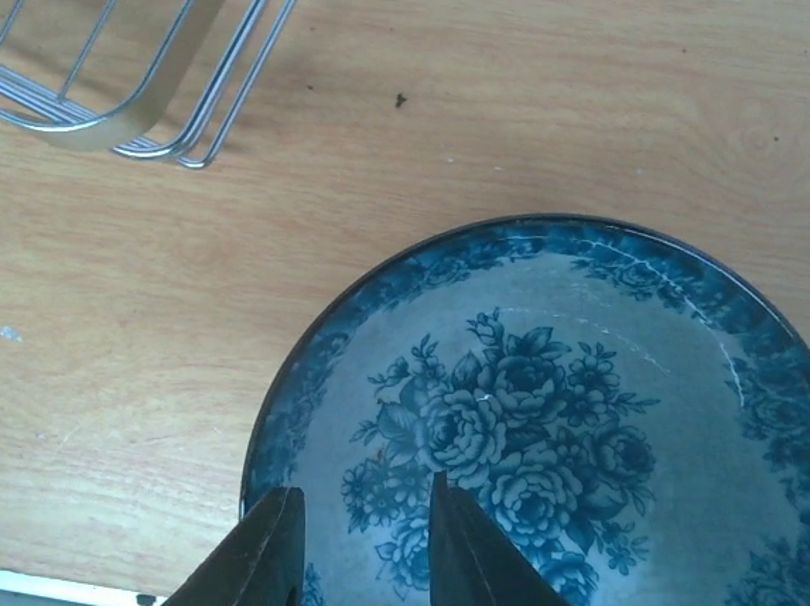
Compared with the fingertips, the blue-flowered bowl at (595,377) sits off to the side by 5.7 cm to the right.
Along the gripper's pointing direction, the blue-flowered bowl lies ahead of the fingertips by 4.8 cm.
